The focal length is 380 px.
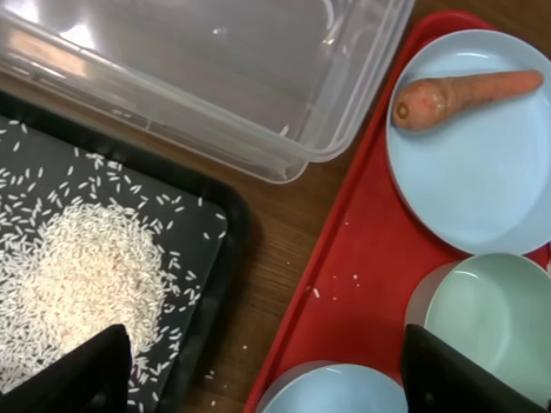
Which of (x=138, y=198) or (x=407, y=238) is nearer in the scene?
(x=138, y=198)

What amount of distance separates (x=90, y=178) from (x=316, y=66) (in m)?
0.188

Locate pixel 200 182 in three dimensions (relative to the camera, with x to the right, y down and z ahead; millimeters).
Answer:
(-50, -16, 255)

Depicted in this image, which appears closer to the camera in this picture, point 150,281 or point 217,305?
point 217,305

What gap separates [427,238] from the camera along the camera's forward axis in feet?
1.017

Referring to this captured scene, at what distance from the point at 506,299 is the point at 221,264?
0.735 ft

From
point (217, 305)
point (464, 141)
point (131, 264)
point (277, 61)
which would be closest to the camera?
point (217, 305)

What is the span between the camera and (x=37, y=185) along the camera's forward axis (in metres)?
0.252

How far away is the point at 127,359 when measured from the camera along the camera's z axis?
9.4 centimetres

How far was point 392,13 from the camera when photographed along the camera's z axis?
0.205 m

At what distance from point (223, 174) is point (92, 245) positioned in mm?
102

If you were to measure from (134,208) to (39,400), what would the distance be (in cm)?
21.6

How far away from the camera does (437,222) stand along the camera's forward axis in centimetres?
30.8

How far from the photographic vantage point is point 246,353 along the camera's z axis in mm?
275

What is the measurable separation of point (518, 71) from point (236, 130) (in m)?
0.270

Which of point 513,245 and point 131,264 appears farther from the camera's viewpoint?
point 513,245

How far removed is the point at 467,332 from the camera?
11.84 inches

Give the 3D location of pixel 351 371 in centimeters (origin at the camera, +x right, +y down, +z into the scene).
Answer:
(4.9, 10.8, 24.8)

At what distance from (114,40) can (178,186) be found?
0.380 ft

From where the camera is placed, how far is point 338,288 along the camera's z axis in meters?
0.290

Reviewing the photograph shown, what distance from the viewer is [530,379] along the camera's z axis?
27.9 cm

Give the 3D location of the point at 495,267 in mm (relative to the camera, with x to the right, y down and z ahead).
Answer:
(163, 45, 284)

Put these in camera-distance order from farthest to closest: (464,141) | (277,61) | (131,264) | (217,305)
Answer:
1. (464,141)
2. (277,61)
3. (131,264)
4. (217,305)
